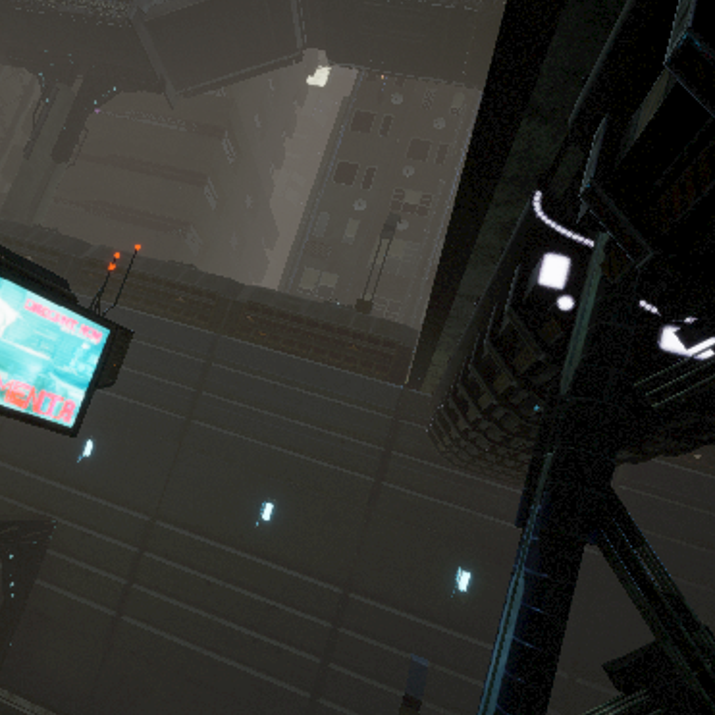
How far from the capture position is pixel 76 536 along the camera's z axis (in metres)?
17.5

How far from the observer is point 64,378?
276 inches

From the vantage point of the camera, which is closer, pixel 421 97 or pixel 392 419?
pixel 392 419

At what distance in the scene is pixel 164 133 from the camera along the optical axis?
109 ft

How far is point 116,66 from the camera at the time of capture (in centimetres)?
2598

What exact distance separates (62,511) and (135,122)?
79.2 ft

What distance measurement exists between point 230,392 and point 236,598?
5.95 metres

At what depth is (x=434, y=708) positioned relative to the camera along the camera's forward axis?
1639 centimetres

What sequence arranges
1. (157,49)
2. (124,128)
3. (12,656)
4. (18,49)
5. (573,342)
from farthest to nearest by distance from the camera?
(124,128)
(18,49)
(157,49)
(12,656)
(573,342)

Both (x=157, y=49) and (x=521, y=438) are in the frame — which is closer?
(x=521, y=438)

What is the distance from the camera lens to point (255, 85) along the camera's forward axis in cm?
3979

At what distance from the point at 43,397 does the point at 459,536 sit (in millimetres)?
13165

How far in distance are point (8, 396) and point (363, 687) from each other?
1363 cm

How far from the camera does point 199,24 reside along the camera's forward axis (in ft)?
80.1

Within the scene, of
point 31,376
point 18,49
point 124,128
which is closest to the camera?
point 31,376

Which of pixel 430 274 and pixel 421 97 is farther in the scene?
pixel 421 97

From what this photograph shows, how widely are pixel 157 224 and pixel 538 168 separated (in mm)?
29909

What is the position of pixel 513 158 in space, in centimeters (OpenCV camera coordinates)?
(160, -210, 687)

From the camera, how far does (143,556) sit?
1734cm

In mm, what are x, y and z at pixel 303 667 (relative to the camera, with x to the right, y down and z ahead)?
(-1515, 8408, 16601)

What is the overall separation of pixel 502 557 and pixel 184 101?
1140 inches

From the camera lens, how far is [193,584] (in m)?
17.1

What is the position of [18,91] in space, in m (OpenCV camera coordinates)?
(-24.24, -19.07, 41.13)
